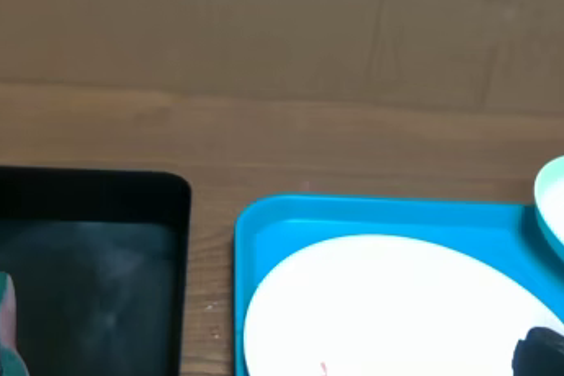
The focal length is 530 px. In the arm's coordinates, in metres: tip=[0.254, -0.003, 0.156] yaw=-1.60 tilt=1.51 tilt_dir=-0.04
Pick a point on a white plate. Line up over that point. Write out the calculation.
White plate: at (389, 322)
Spot straight below the gripper: below the image
Offset right in the image ≈ 0.094 m
Offset up in the image ≈ 0.164 m
Image right, in the arm's axes = (cos(yaw), sin(yaw)) = (cos(-1.60), sin(-1.60)) = (-0.029, -1.000)
Image up, in the arm's axes = (-sin(yaw), cos(yaw)) = (1.000, -0.029)
Move = offset right × image right + offset up × image up = 0.094 × (-0.029, -1.000) + 0.164 × (1.000, -0.029) = (0.161, -0.099) m
Goal = tip + move = (0.254, -0.003) + (0.161, -0.099) = (0.415, -0.102) m
Distance to move = √(0.161² + (-0.099)²) = 0.189 m
Already lined up (within 0.02 m)? 0.189 ≥ 0.02, so no
